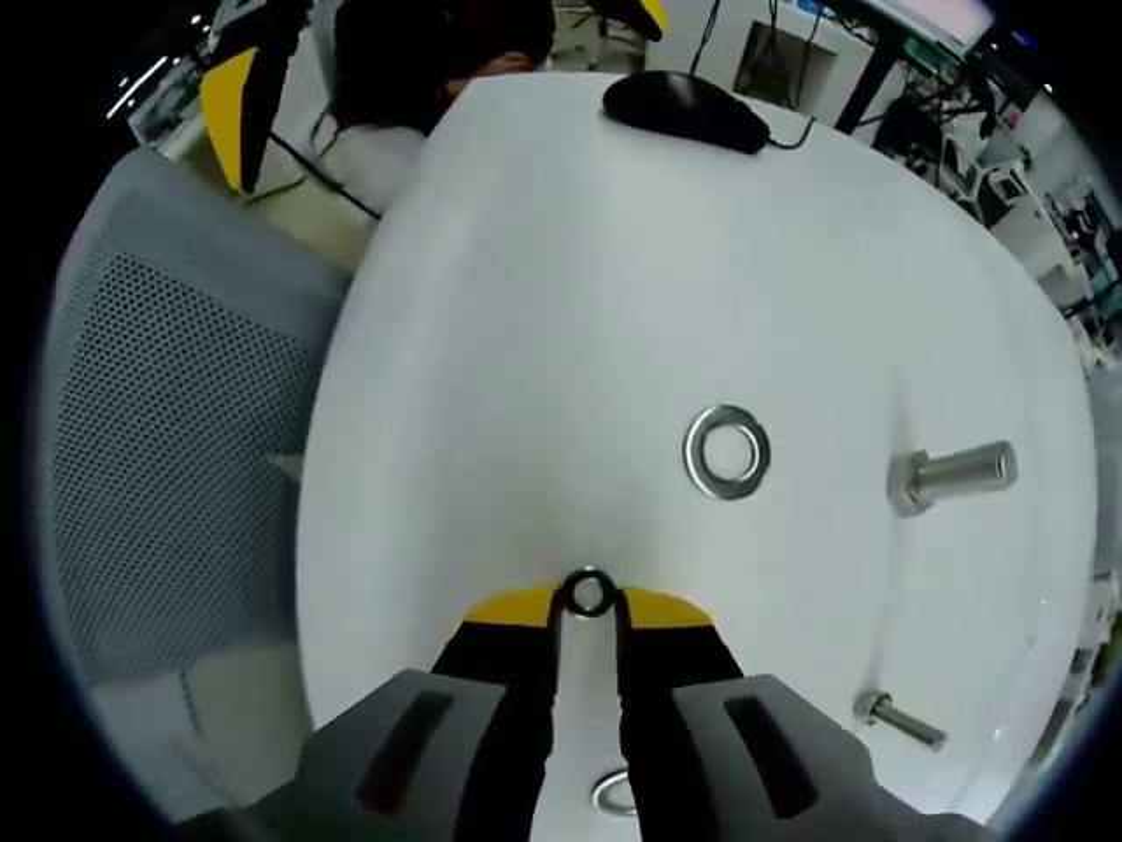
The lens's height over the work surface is 5 inches.
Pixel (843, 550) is 0 inches above the work surface.
